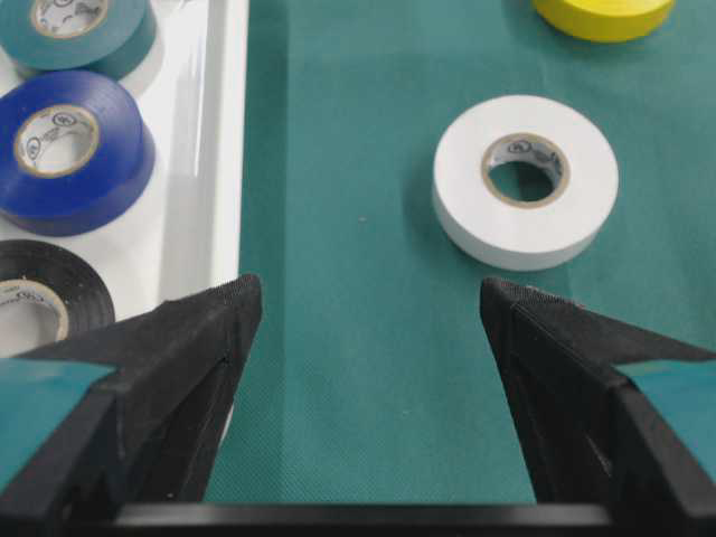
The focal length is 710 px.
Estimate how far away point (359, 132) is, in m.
0.328
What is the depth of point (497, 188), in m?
0.314
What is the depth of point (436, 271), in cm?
29.8
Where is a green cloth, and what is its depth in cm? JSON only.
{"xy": [371, 397], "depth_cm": 27.7}
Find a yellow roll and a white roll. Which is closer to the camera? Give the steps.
Yellow roll: pixel (605, 21), depth ≈ 33.1 cm
White roll: pixel (510, 234), depth ≈ 28.4 cm
Compare the depths: 28.4 < 33.1
Answer: white roll
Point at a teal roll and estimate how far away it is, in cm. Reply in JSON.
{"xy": [103, 36], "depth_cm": 33.3}
